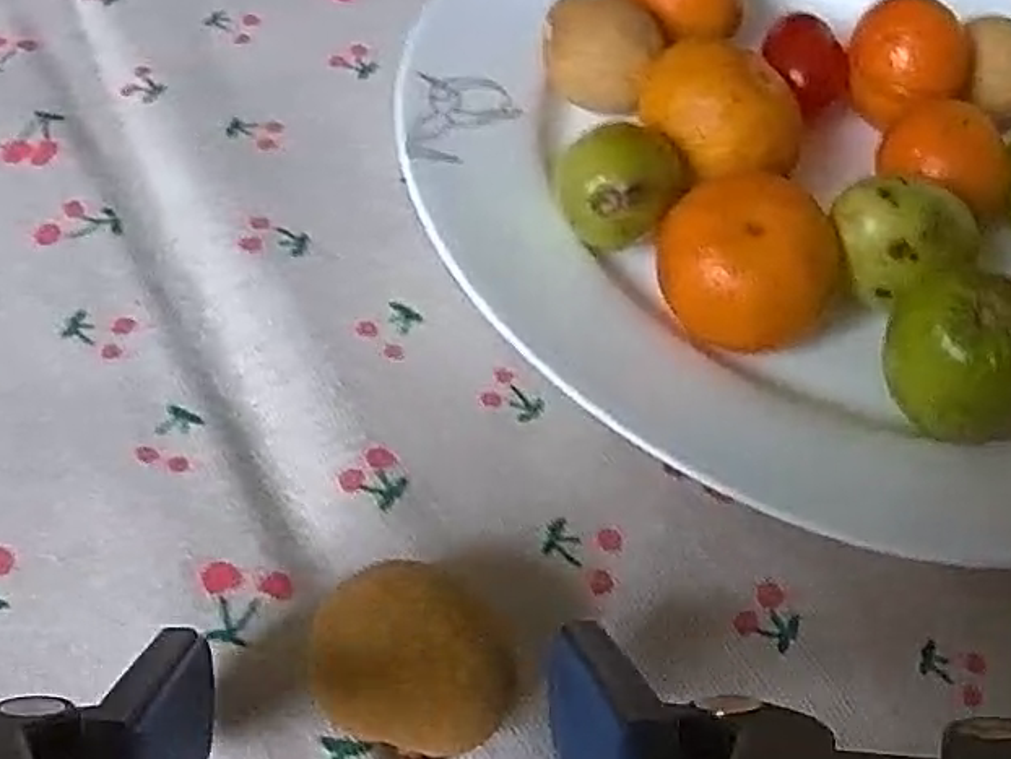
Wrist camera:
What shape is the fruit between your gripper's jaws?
It is roundish, like a slightly uneven ball.

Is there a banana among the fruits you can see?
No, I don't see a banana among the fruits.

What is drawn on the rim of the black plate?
The plate is actually white, and its rim has a grey line drawing that looks a bit like an animal.

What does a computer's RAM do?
RAM temporarily holds the data and programs a computer is using so it can reach them quickly.

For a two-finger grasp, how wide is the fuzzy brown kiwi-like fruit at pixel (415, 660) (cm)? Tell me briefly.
Around 2.9 centimetres across.

